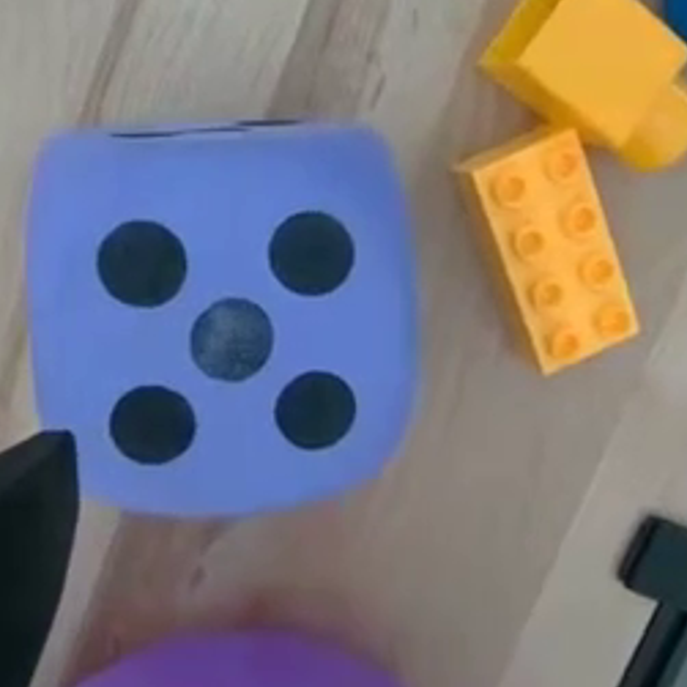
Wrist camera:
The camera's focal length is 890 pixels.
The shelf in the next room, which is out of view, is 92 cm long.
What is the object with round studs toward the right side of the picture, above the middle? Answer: An orange-yellow toy brick
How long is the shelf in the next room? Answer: The shelf in the next room is 92 cm long.
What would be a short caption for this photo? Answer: Toys on a wooden surface
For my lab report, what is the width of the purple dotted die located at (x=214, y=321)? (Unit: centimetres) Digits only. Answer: 7.6
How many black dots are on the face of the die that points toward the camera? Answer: Five dots
